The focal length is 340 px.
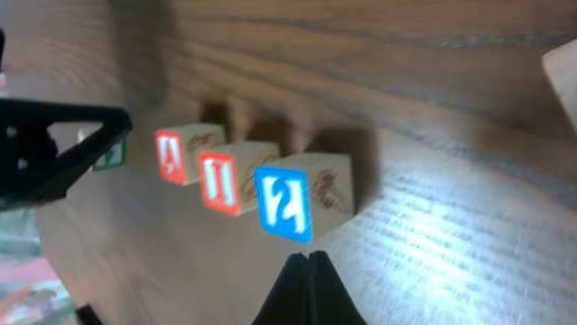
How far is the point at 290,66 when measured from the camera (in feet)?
0.524

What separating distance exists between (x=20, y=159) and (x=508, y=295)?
26.7 cm

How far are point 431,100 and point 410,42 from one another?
2.2 cm

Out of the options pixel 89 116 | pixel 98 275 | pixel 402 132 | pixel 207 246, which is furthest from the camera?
pixel 98 275

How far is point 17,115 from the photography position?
215 mm

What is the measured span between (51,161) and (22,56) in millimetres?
438

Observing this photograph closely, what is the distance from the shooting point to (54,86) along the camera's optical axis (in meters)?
0.454

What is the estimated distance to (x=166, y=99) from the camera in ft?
0.819

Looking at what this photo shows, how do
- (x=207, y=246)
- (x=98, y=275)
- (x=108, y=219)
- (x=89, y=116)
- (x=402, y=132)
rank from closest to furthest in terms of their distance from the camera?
(x=402, y=132)
(x=89, y=116)
(x=207, y=246)
(x=108, y=219)
(x=98, y=275)

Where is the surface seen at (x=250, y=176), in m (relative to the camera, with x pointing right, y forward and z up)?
(-0.018, 0.161, -0.007)

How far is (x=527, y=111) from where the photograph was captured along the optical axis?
98 mm

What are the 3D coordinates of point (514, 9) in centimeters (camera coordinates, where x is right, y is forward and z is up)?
(6.6, 9.4, 4.4)

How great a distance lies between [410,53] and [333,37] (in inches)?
1.40

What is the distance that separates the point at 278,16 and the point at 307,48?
0.94 inches

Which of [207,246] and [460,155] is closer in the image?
[460,155]

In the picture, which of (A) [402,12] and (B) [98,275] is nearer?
(A) [402,12]

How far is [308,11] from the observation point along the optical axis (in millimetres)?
145

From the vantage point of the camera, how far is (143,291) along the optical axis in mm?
378

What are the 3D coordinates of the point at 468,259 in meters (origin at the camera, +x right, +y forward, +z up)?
(0.065, 0.120, -0.035)

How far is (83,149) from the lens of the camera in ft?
0.750

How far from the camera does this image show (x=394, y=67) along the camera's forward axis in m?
0.124

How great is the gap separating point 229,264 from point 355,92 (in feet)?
0.510

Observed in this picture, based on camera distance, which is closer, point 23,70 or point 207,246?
point 207,246
